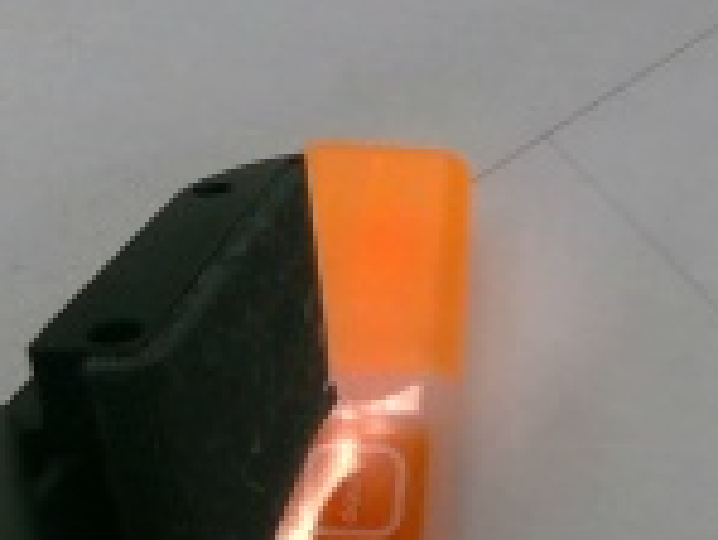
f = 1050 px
Question: what is distance of pixel (219, 94) to the camera
Answer: 7.2 inches

Question: Along the viewing direction, how far away is pixel (546, 282)?
Answer: 6.4 inches

Question: how far away is pixel (224, 132) from the camera in this shot
Answer: 7.1 inches

Question: Looking at this photo, what's the depth of pixel (132, 518)?
Answer: 3.2 inches

Question: For the log: distance between pixel (132, 518) and pixel (243, 40)?
Answer: 4.8 inches

Question: More than 5 inches between the camera and pixel (628, 190)?
Answer: yes

Question: Between pixel (359, 243) and pixel (243, 40), which is further from where the shot was taken?
Answer: pixel (243, 40)

Question: Estimate the distance that separates pixel (219, 94) and pixel (628, 190).
Answer: 2.8 inches

